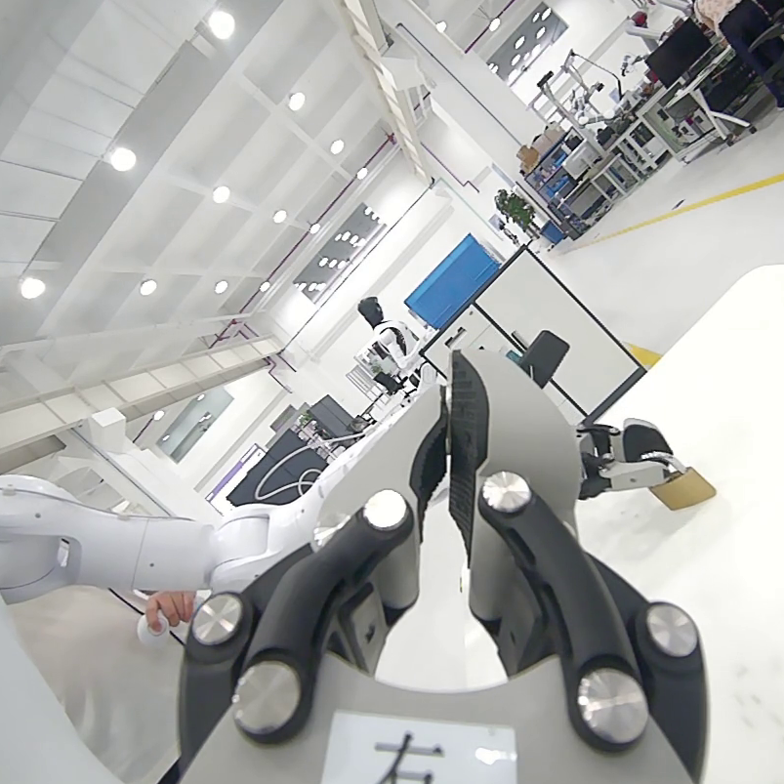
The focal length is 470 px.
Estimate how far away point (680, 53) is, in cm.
363.0
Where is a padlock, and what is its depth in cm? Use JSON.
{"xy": [683, 489], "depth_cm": 38.7}
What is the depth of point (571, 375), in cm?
232.5
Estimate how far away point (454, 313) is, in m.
2.27
